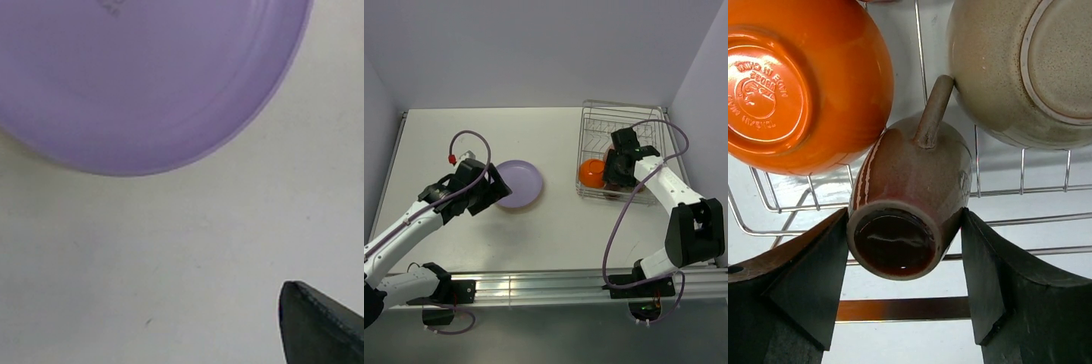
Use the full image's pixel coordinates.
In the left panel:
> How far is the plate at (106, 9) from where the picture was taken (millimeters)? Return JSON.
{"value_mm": 270}
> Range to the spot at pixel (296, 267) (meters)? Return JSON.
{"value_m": 0.401}
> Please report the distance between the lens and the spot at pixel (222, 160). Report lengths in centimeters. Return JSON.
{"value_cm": 34.0}
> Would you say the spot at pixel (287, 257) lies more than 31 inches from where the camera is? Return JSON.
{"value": false}
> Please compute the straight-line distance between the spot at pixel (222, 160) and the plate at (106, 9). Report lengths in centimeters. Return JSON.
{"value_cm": 11.6}
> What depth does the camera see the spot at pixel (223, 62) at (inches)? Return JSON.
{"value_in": 11.9}
